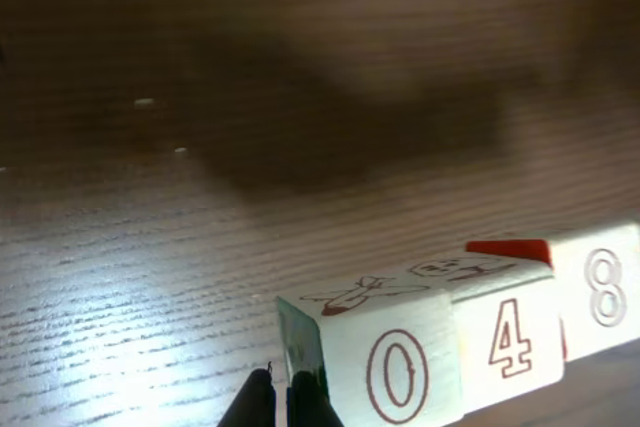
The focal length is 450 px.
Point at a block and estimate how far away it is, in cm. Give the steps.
Position in the image: (502, 288)
Edges: (474, 255), (526, 392)
Size in pixels = sqrt((526 - 474)^2 + (392 - 255)^2) = 147 px
True size: about 3.5 cm
Distance = focal length * true size / size in pixels = 450 * 3.5 / 147 = 10.7 cm
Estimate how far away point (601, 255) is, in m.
0.112
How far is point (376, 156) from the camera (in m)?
0.168
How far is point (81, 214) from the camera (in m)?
0.135
